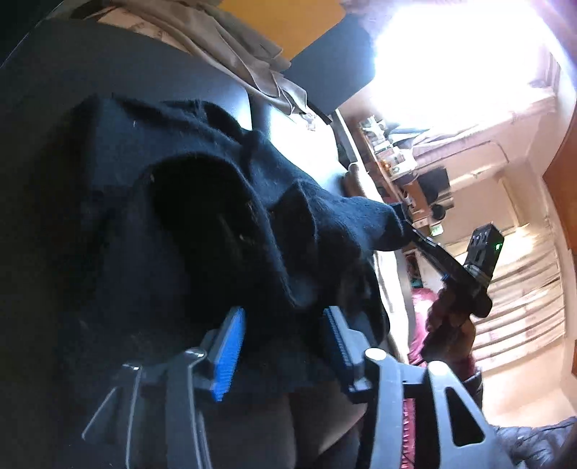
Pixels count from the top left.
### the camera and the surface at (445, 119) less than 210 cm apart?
yes

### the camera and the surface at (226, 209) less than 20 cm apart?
yes

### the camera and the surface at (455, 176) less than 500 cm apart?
yes

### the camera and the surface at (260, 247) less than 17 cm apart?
yes

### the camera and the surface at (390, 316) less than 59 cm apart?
yes

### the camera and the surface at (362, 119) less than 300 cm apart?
yes

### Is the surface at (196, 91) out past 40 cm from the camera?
no

